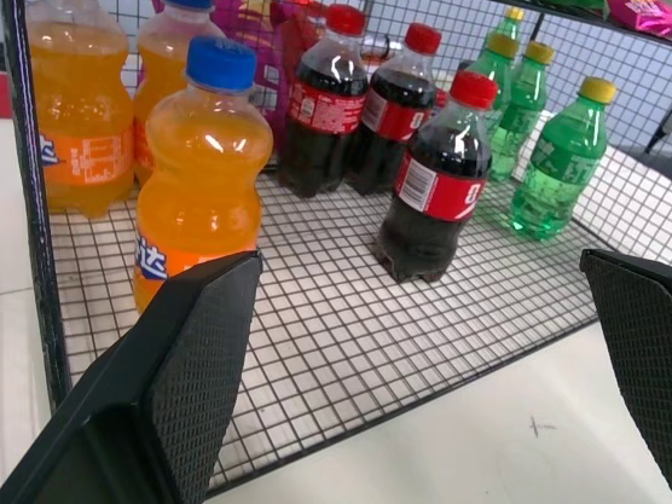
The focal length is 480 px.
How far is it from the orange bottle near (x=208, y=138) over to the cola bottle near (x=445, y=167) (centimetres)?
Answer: 15
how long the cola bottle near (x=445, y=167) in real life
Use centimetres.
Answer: 15
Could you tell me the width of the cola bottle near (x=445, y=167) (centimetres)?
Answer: 6
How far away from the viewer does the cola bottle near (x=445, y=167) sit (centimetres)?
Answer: 31
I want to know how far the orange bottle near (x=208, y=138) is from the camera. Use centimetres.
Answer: 21
